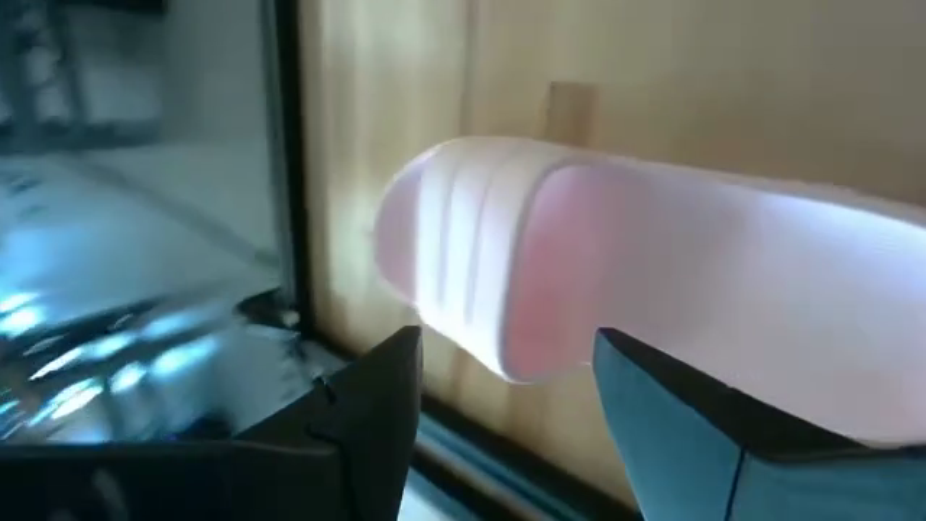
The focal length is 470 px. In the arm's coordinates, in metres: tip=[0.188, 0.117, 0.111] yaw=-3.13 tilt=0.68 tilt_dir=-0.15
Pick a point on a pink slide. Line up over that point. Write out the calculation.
Pink slide: at (680, 275)
Spot straight below the gripper: (653, 262)
Offset right in the image ≈ 0.011 m
Offset up in the image ≈ -0.004 m
Image right, in the arm's axes = (cos(yaw), sin(yaw)) = (cos(-3.13), sin(-3.13)) = (-1.000, -0.012)
Image up, in the arm's axes = (-sin(yaw), cos(yaw)) = (0.012, -1.000)
Move = offset right · image right + offset up · image up = 0.011 · (-1.000, -0.012) + (-0.004) · (0.012, -1.000) = (-0.011, 0.004) m
Goal = tip + move = (0.188, 0.117) + (-0.011, 0.004) = (0.177, 0.121) m
Length of the move = √((-0.011)² + 0.004²) = 0.012 m
Already lined up (within 0.02 m)? 0.012 < 0.02, so yes
